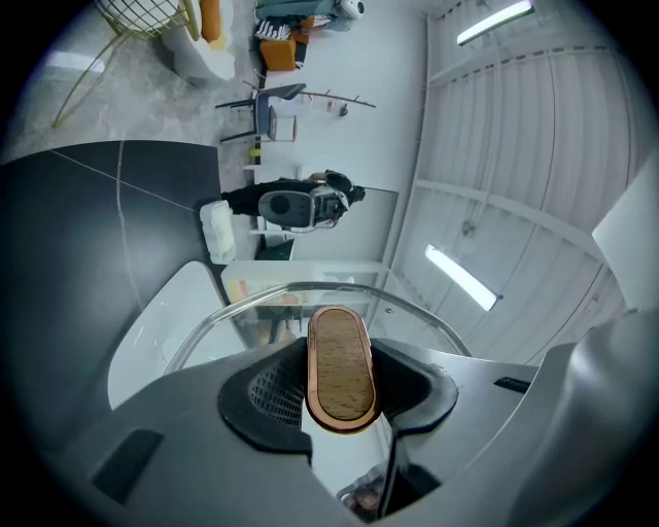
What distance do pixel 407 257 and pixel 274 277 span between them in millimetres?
3299

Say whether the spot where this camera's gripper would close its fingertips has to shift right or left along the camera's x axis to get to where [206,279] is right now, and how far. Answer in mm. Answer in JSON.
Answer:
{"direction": "left", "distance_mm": 261}

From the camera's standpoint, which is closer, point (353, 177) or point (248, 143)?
point (248, 143)

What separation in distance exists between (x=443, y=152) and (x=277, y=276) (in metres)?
3.10

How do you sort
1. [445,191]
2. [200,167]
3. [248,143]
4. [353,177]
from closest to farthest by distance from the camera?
[200,167] → [248,143] → [445,191] → [353,177]

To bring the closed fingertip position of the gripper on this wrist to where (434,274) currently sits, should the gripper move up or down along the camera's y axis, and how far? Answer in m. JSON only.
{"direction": "down", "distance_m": 0.169}

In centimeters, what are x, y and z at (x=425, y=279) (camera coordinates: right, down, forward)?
(164.6, 33.0, 257.5)

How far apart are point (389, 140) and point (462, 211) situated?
170.1cm

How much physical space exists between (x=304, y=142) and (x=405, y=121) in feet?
5.93

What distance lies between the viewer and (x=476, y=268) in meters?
1.59

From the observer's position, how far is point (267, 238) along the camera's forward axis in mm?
2691

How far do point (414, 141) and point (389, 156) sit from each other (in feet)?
1.96

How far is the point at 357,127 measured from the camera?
2067 mm

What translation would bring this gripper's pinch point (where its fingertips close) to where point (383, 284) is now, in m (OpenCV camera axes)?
(1.223, 0.533, 3.673)

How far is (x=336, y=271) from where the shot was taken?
3.44 m

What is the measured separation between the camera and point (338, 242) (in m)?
3.21

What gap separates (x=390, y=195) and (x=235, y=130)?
2.74m

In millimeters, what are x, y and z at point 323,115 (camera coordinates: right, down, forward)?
(-162, -2259, 1902)

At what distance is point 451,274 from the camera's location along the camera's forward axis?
1634 mm

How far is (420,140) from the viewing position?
2.23 meters

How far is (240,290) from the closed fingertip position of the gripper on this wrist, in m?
0.30

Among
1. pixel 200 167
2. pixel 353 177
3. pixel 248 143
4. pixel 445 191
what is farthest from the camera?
pixel 353 177

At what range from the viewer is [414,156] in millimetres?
2424

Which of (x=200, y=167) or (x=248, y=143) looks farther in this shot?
(x=248, y=143)

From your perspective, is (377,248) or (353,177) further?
(377,248)

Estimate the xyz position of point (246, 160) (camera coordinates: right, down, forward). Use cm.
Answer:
(-124.8, -144.4, 182.8)

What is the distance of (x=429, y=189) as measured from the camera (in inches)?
93.57
